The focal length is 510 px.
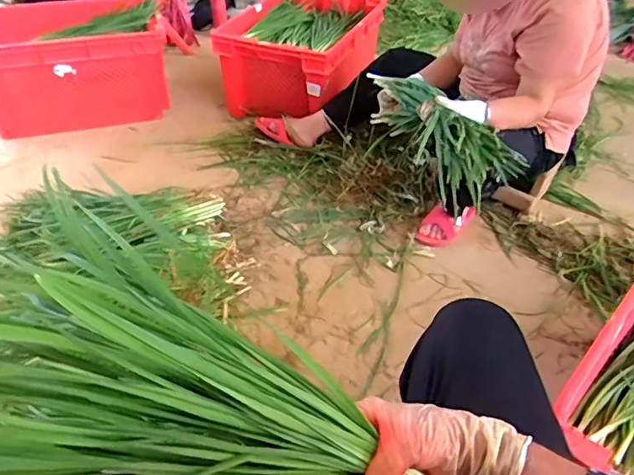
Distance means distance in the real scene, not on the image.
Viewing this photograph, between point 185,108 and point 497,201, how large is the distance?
1.19 meters

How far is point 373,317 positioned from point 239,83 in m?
1.06

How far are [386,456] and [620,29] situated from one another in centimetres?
256.7

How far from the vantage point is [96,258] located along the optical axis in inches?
18.92

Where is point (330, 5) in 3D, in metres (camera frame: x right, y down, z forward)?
(0.056, -0.976, 2.160)

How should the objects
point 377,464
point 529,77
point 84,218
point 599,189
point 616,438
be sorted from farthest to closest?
1. point 599,189
2. point 529,77
3. point 616,438
4. point 84,218
5. point 377,464

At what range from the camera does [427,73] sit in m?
1.59

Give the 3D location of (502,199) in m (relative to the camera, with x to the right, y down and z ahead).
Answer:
(0.533, -0.110, 1.457)

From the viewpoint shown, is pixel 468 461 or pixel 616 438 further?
pixel 616 438

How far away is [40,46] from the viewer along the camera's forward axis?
1665 mm

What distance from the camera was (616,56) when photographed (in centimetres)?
209.9

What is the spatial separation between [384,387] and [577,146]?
3.509ft

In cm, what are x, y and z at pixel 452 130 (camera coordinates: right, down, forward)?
(25.1, -19.9, 94.6)

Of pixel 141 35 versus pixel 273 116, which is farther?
pixel 273 116

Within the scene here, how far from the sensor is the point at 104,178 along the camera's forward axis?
1.75 m

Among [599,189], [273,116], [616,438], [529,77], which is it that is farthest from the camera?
[273,116]

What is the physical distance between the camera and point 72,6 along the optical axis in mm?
1888

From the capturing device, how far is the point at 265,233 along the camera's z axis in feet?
4.70

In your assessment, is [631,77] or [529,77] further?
[631,77]

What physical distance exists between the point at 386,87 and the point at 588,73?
47.5 centimetres

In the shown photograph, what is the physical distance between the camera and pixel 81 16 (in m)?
1.91

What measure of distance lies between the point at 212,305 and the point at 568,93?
968mm

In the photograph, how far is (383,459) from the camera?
1.365ft
